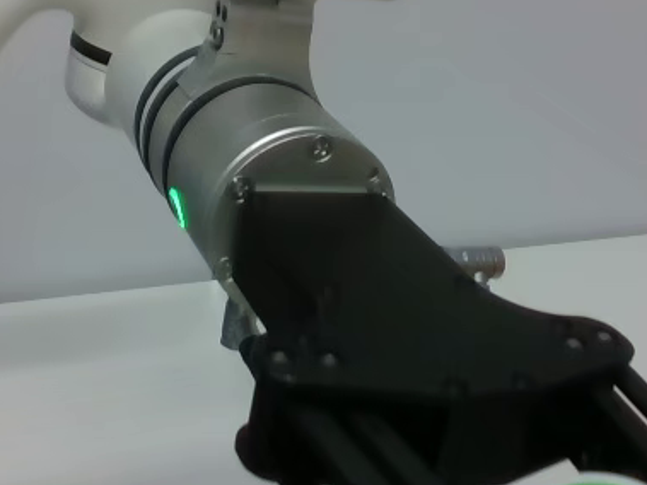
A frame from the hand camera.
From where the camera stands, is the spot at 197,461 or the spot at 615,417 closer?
The spot at 615,417.
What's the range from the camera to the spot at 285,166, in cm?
25.7 cm.
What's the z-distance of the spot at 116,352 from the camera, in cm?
69.9 cm.
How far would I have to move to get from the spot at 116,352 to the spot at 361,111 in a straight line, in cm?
25.0 cm.
